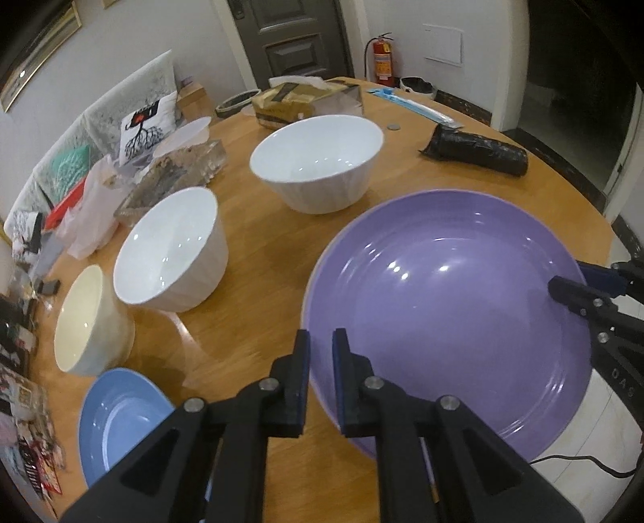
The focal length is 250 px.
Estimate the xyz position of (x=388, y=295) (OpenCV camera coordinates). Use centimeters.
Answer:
(4.6, 1.6, 16.5)

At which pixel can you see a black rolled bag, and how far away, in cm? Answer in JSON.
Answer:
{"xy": [475, 151], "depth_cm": 21.4}

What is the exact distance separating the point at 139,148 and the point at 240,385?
136.1 centimetres

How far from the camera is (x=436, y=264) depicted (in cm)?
17.0

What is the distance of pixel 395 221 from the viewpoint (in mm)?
179

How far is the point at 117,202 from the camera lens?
287 millimetres

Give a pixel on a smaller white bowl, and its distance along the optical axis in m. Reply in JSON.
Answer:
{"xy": [173, 250], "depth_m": 0.222}

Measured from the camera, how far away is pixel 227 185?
0.977ft

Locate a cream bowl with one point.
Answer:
(91, 322)

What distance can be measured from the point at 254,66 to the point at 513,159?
1938mm

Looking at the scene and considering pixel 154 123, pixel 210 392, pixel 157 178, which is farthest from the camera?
pixel 154 123

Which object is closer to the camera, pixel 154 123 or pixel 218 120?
pixel 218 120

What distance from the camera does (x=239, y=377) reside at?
0.16 meters

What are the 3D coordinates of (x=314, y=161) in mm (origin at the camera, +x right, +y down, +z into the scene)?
(-7, -120, 248)

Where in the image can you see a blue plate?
(121, 419)

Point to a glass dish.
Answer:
[177, 173]

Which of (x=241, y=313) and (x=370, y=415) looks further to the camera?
(x=241, y=313)

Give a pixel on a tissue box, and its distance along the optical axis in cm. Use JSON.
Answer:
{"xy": [298, 101], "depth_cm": 26.8}

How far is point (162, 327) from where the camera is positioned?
19.9 cm

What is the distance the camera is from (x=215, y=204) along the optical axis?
6.88 inches

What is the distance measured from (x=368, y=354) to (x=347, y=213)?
13.2cm

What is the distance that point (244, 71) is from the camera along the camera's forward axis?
3.865 feet

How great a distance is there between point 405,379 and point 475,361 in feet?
0.16
